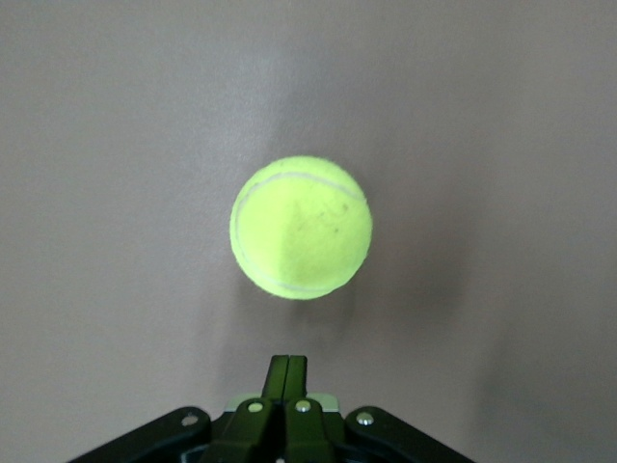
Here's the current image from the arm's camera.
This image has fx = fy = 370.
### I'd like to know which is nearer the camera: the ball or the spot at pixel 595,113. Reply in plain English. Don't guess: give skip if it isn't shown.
The ball, by the look of it.

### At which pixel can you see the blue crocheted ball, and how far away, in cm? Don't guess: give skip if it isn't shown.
skip

